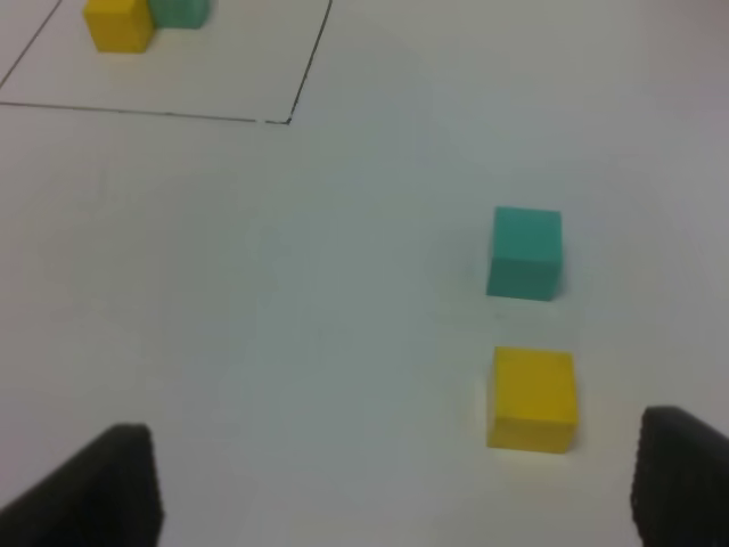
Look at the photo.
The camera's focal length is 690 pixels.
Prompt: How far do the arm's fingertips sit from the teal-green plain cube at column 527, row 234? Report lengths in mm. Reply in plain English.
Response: Straight-line range from the fingertips to the teal-green plain cube at column 527, row 234: 311 mm.

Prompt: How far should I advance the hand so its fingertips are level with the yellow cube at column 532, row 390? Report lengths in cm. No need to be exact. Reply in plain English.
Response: Along where the gripper points, the separation between its tips and the yellow cube at column 532, row 390 is 20 cm.

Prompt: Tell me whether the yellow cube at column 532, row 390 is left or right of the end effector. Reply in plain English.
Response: For alignment with the yellow cube at column 532, row 390, the direction of travel is right.

